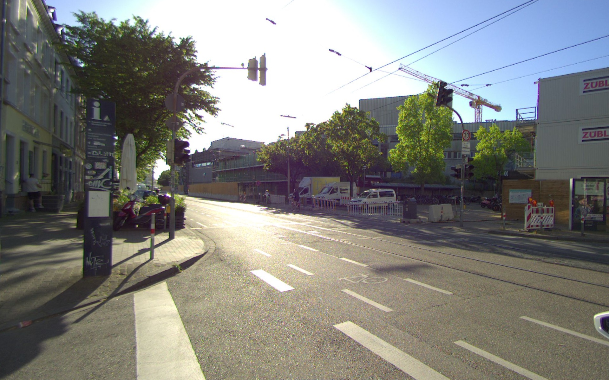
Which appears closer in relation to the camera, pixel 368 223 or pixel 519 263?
pixel 519 263

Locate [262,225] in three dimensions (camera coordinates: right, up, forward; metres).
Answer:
(-1.89, -1.38, 13.31)

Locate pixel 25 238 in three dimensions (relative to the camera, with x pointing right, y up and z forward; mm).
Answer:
(-6963, -1110, 7738)

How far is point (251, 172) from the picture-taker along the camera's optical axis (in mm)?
62132

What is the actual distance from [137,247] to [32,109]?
15697 mm

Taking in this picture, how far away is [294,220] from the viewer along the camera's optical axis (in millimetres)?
16190

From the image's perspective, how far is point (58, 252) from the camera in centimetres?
655

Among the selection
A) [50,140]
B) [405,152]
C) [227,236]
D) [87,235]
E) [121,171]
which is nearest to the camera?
[87,235]

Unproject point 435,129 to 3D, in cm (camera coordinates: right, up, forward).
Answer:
(1710, 805, 4132)

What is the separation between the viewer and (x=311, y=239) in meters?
10.1

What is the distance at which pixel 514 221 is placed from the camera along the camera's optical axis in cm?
1747

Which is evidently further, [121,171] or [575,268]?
[121,171]

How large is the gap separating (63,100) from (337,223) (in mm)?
24066

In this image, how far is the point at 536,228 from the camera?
1363 centimetres

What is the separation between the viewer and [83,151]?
16.6 feet

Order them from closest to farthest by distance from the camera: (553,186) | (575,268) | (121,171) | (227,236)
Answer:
(575,268)
(227,236)
(121,171)
(553,186)

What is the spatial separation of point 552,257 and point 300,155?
35.2 metres

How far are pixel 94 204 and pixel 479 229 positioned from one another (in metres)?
15.4

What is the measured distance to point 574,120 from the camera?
19.0 meters

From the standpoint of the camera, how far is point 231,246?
28.0 feet

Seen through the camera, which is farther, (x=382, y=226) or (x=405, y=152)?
(x=405, y=152)

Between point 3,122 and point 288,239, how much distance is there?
12.9m

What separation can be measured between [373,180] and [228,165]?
32.9 m
